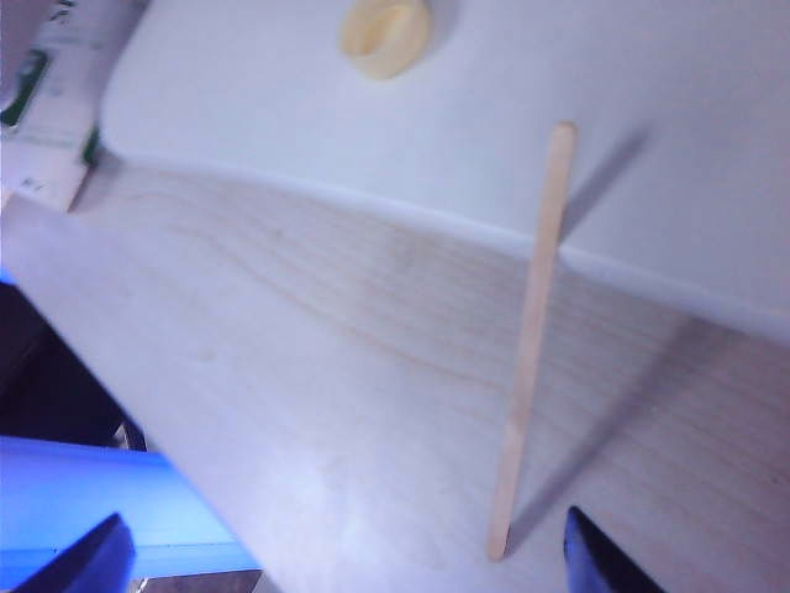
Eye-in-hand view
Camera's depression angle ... 51°
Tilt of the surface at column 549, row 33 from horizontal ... 1°
